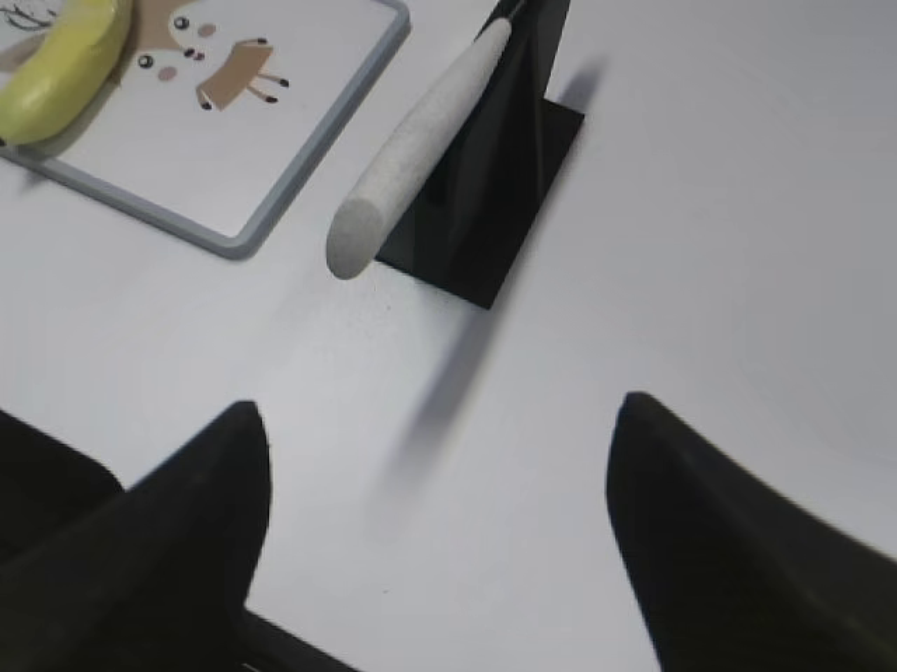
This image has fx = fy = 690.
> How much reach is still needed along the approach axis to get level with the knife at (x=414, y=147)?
14.4 cm
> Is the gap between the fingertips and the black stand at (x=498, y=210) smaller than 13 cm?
no
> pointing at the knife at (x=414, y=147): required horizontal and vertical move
0.8 cm to the left, 2.6 cm up
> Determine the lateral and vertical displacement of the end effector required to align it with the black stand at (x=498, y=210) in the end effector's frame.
3.7 cm to the right, 4.0 cm down
